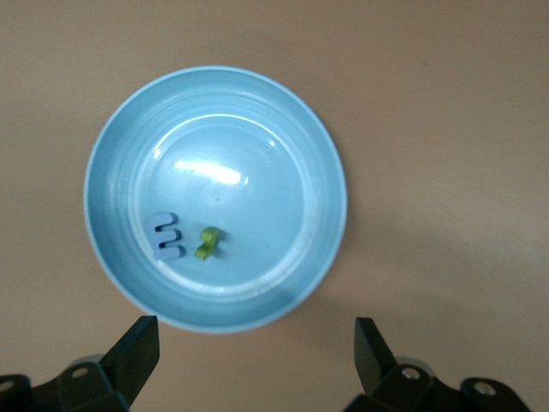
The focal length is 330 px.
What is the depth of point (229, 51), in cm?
26.5
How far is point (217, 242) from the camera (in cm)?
26.8
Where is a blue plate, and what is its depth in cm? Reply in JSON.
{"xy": [212, 146], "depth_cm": 26.4}
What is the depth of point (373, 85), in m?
0.259
